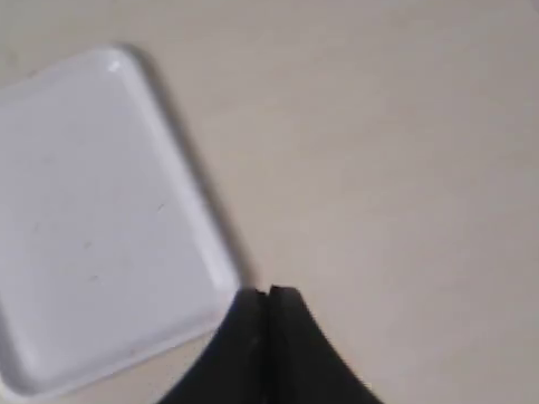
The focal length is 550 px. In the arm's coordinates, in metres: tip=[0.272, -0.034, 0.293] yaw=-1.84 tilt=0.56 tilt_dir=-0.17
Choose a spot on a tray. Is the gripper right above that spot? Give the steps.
Tray: pixel (96, 262)
Where the gripper would land: (286, 303)
Error right in the image ≈ -0.150 m
Error up in the image ≈ 0.029 m
Image right, in the arm's axes = (cos(yaw), sin(yaw)) = (cos(-1.84), sin(-1.84)) = (-0.266, -0.964)
Image up, in the arm's axes = (-sin(yaw), cos(yaw)) = (0.964, -0.266)
Move = error right × image right + error up × image up = -0.150 × (-0.266, -0.964) + 0.029 × (0.964, -0.266) = (0.068, 0.137) m
Target = tip + move = (0.272, -0.034) + (0.068, 0.137) = (0.340, 0.103) m
Distance to move = √(0.068² + 0.137²) = 0.153 m
Lined up (within 0.02 m)? 0.153 ≥ 0.02, so no
